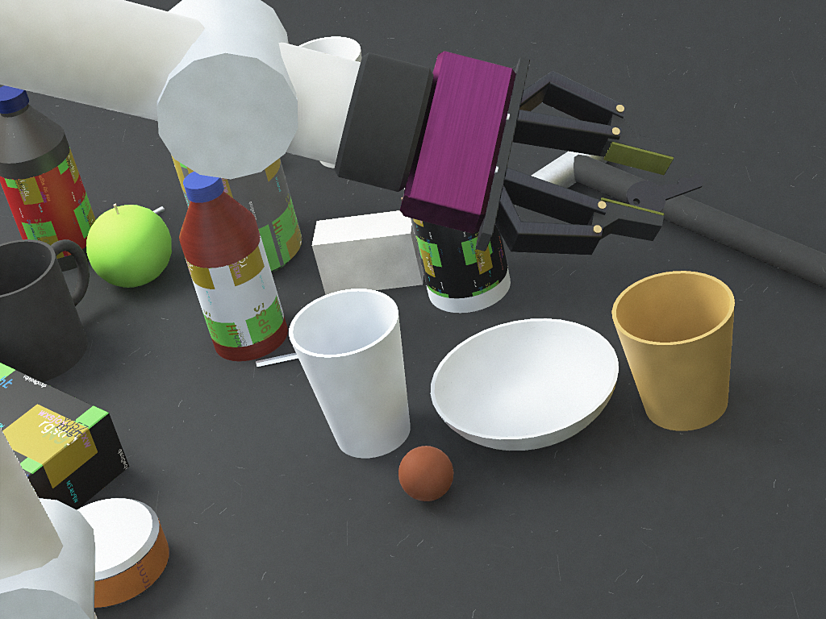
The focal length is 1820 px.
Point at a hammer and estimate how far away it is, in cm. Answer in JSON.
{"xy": [693, 217], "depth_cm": 150.6}
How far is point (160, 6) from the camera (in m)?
2.091
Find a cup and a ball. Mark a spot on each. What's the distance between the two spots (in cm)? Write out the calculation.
Cup: pixel (681, 368), depth ≈ 128.0 cm
Ball: pixel (426, 473), depth ≈ 129.4 cm
Gap across the image ≈ 19.4 cm
Depth gap = 129.4 - 128.0 = 1.4 cm
Distance = sqrt(gap across the image^2 + depth gap^2) = sqrt(19.4^2 + 1.4^2) = 19.5 cm
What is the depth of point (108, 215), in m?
1.599
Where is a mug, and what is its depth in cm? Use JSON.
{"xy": [40, 309], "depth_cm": 150.1}
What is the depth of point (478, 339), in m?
1.405
